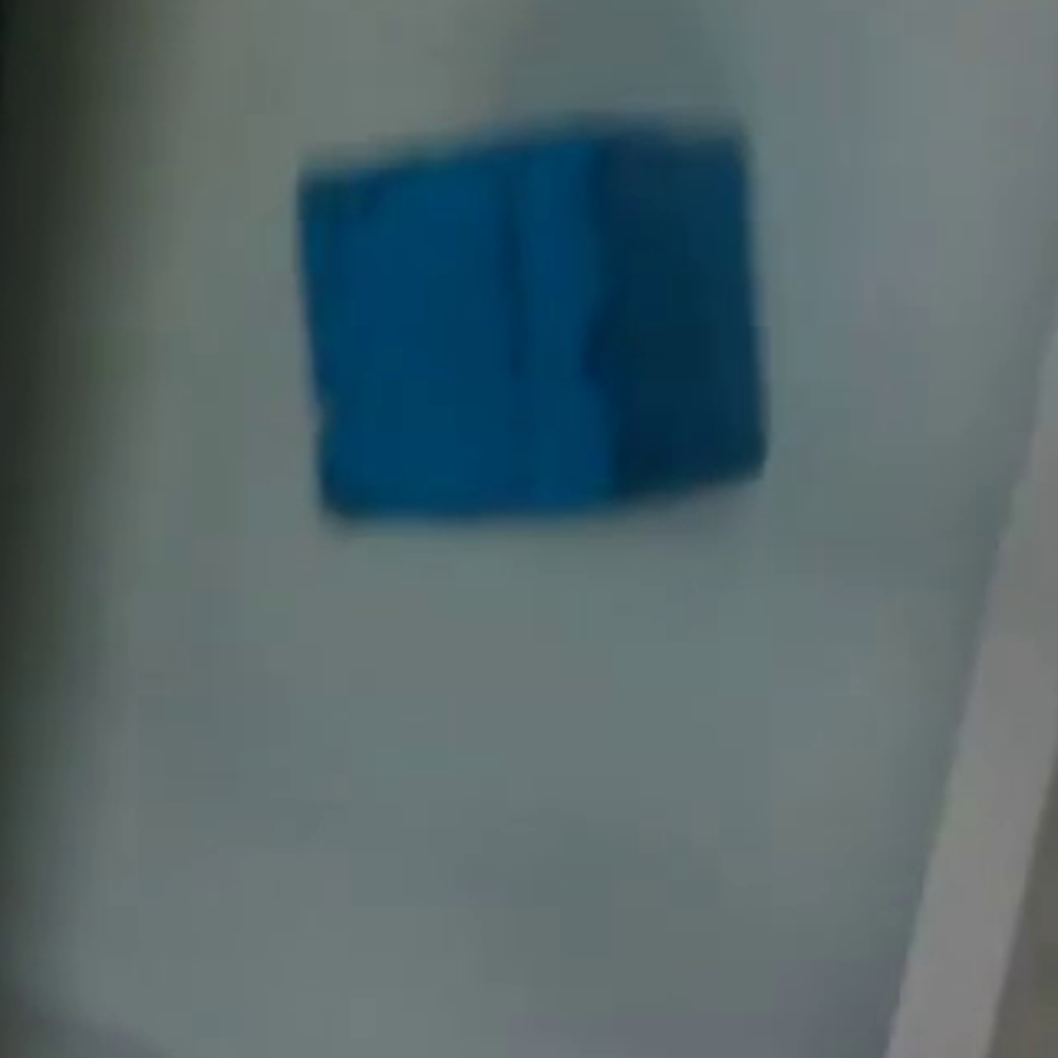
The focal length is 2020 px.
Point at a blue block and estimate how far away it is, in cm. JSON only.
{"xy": [532, 304], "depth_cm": 28.1}
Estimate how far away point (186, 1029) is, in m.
0.42
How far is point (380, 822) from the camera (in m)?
0.38
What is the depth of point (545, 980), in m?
0.36
